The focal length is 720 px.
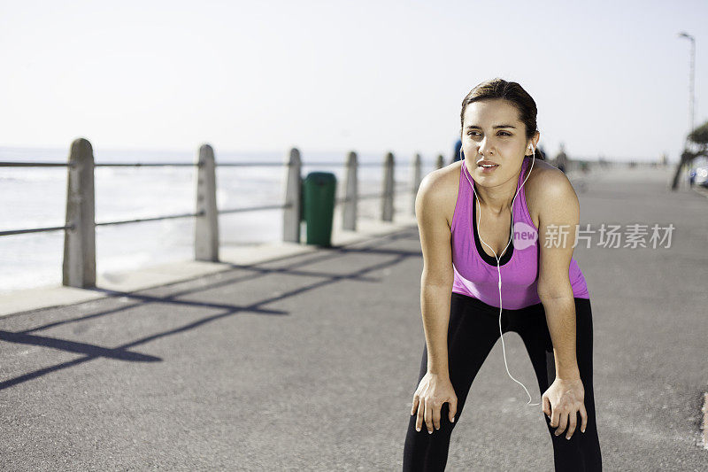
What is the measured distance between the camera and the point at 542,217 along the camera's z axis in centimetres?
215

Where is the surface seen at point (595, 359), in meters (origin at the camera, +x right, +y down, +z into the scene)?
(1.68, 0.86, 5.02)

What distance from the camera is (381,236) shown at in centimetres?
1281

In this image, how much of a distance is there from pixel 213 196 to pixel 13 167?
9.39 ft

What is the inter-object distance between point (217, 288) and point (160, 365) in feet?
8.77

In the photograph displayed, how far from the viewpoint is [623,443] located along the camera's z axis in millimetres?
3533

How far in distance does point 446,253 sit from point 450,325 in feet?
0.97

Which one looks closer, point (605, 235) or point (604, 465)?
point (604, 465)

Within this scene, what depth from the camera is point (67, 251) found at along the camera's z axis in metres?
6.95

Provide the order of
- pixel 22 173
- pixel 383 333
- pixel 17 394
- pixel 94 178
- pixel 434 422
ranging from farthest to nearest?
pixel 22 173 → pixel 94 178 → pixel 383 333 → pixel 17 394 → pixel 434 422

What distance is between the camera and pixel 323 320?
607 cm

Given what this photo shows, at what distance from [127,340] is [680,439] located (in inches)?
144

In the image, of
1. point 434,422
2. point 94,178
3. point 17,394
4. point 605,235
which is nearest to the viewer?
point 434,422

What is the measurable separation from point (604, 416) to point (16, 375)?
341 centimetres

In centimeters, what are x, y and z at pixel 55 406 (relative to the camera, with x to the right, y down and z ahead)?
(-159, 91, 383)

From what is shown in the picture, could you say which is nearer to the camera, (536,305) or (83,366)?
(536,305)

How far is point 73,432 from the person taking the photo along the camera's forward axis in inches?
137

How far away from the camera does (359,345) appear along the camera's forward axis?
17.4 ft

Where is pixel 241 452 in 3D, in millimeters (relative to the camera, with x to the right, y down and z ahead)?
(-520, 998, 3314)

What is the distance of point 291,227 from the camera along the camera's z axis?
11039 mm

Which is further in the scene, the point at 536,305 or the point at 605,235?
the point at 605,235

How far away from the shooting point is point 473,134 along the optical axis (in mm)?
2145

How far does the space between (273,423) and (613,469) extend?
5.41ft
